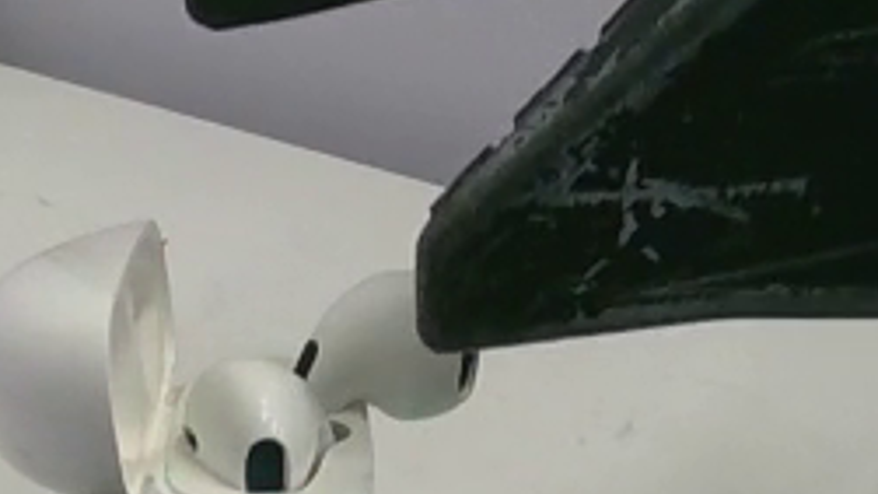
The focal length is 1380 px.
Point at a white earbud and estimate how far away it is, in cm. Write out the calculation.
Pixel: (369, 355)
Opposite edges: (337, 304), (425, 417)
Span in the image = √((425 − 337)² + (417 − 304)²) = 143 px
Physical span ≈ 1.4 cm
Distance = focal length × physical span / span in the image = 1380 × 1.4 / 143 = 13.5 cm
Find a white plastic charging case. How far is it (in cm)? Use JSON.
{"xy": [71, 348], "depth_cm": 12.5}
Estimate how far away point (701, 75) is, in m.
0.112
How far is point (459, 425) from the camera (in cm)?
59.7
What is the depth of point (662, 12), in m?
0.113
